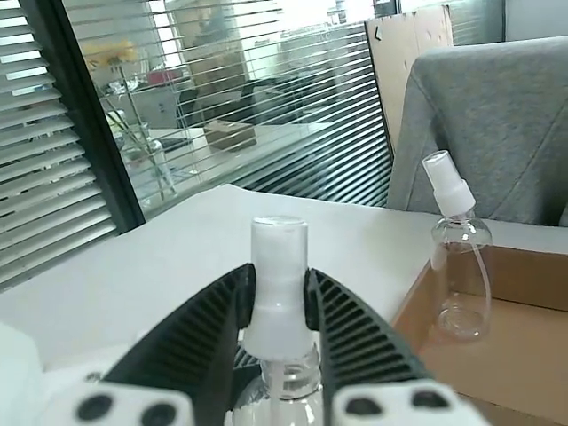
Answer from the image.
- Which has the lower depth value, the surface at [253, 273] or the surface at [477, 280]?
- The surface at [253, 273]
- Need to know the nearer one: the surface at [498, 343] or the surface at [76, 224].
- The surface at [498, 343]
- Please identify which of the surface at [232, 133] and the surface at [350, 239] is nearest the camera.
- The surface at [350, 239]
